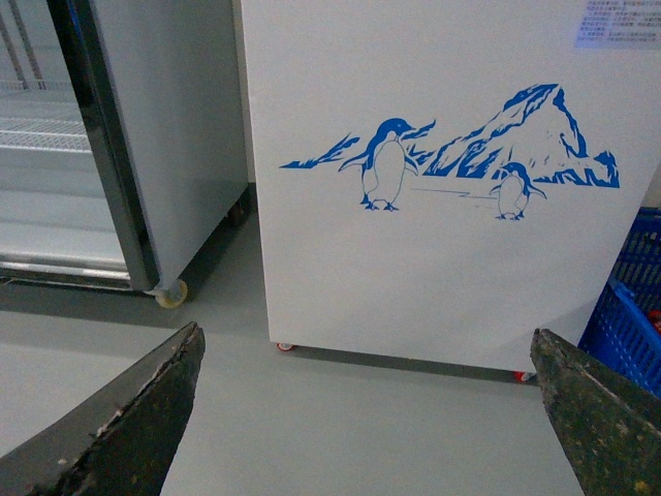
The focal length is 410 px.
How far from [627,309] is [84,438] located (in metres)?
0.70

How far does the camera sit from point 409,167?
0.53 m

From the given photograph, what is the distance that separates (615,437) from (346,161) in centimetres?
49.2

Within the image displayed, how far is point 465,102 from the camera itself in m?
0.48

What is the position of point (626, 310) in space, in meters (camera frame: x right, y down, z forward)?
(0.427, 0.081, 0.588)

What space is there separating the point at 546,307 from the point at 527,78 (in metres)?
0.33

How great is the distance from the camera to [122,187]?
2.098 feet

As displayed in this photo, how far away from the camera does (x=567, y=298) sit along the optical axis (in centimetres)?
59.2

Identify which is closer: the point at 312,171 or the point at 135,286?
the point at 312,171

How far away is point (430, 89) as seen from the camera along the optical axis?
48.0cm

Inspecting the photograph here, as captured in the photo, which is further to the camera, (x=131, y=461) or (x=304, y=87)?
(x=304, y=87)

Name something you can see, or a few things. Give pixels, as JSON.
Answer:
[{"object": "tall grey cabinet", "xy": [177, 135]}]

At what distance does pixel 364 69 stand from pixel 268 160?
170mm

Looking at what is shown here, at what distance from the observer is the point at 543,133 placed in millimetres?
485

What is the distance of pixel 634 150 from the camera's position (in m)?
0.48

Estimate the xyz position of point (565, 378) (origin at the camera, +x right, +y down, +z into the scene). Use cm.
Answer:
(5.0, 2.6, 8.6)

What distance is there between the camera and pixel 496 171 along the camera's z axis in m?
0.52
